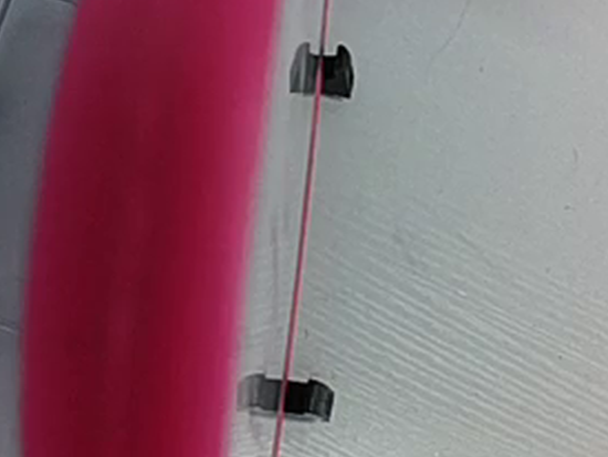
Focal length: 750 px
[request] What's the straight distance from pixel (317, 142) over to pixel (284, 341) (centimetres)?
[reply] 9.8
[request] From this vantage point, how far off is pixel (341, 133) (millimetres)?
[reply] 363
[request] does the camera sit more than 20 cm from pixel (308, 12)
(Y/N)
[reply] Y.
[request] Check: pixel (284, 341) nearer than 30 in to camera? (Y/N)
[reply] Y.
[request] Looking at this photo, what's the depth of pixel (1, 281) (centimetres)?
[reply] 28.2
